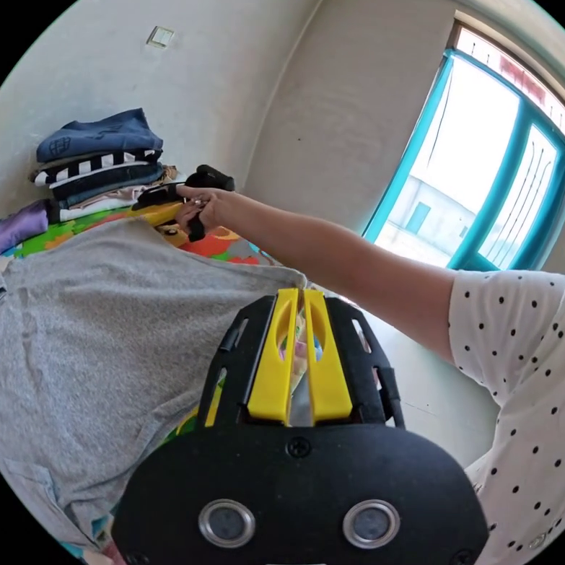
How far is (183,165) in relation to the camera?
1089 mm

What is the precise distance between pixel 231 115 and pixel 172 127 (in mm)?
466

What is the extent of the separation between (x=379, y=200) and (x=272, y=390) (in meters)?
1.596

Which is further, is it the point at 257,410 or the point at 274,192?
the point at 274,192

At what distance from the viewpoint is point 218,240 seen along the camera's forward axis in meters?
0.479

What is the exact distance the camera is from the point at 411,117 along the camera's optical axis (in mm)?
937

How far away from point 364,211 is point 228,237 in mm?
1257

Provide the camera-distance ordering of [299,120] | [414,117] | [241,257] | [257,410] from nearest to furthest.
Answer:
[257,410]
[241,257]
[414,117]
[299,120]

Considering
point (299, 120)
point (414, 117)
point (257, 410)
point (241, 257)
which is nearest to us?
point (257, 410)

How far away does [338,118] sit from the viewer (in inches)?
45.73

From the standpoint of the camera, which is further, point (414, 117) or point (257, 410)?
point (414, 117)

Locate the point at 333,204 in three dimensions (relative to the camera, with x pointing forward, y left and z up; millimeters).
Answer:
(1478, -382, 608)

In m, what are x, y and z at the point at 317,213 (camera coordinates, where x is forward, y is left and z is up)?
(1.551, -0.274, 0.555)

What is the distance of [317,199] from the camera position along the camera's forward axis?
1507 millimetres

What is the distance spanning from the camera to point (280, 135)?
139.3 cm

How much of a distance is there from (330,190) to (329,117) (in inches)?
22.54

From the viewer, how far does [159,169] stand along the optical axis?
0.604 metres

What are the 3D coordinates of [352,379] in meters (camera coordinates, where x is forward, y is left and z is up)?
(0.066, -0.025, -0.036)

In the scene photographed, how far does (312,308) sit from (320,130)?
5.394ft

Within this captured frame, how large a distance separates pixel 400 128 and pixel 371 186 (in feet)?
1.597

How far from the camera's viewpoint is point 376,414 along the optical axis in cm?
5.4

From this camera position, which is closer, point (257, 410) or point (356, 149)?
point (257, 410)

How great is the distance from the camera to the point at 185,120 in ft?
2.942
